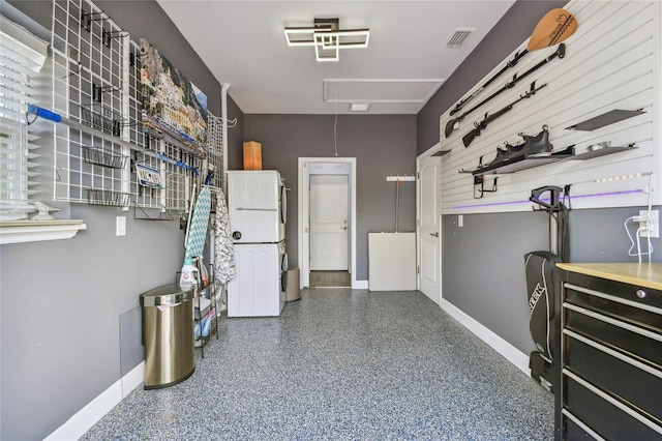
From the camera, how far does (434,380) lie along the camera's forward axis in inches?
75.6

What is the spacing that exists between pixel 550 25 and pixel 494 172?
3.14ft

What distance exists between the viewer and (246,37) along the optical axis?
100 inches

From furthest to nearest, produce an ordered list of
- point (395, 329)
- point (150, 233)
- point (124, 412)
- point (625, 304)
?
point (395, 329) > point (150, 233) > point (124, 412) > point (625, 304)

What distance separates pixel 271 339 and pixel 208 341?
575 mm

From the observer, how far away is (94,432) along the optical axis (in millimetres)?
1473

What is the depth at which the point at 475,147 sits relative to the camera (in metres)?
2.69

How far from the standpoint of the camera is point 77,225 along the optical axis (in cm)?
133

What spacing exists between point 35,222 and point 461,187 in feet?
10.7

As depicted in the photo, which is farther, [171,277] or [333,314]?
[333,314]

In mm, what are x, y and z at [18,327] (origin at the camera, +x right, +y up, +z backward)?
(-1343, -460, -1156)

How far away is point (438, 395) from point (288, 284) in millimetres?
2396

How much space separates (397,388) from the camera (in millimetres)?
1837

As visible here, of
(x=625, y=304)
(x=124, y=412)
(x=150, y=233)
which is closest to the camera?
(x=625, y=304)

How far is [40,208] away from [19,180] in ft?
0.44

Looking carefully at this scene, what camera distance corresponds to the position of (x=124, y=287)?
5.72ft

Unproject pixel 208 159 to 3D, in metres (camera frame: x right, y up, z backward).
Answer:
(-1.36, 0.67, -2.98)

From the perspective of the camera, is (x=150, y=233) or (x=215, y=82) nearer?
(x=150, y=233)

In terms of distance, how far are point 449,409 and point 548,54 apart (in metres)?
2.39

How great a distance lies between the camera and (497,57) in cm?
237

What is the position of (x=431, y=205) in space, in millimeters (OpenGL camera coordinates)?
(1438, 214, -3840)

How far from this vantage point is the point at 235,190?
3.17 meters
